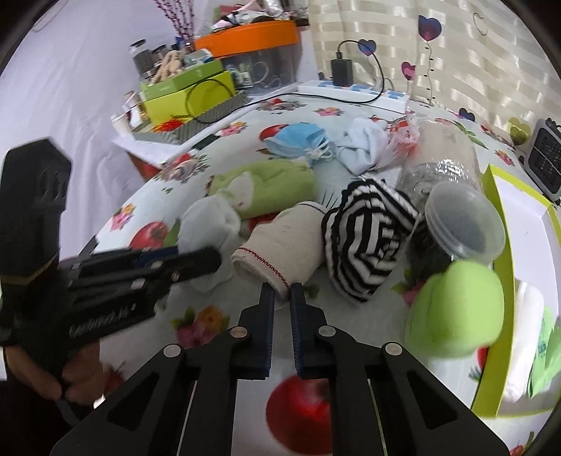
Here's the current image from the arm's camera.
> Determine whether pixel column 415, row 395 is positioned farther from the camera than the cream sock at column 284, row 242.
Nope
> Determine whether the green soft case at column 456, row 309 is positioned farther from the camera than the black-and-white striped sock at column 365, row 232.
Nope
> Determine whether pixel column 454, row 280 is positioned farther from the camera than pixel column 407, row 255.
Nope
> Determine whether pixel column 285, row 275 is positioned farther from the camera than pixel column 255, row 200.
Nope
> Could you estimate how far pixel column 416, row 150 is from the camera in cm?
16 centimeters
> Quick sanity check: pixel column 455, row 149 more than 9 centimeters out from the camera?
Yep
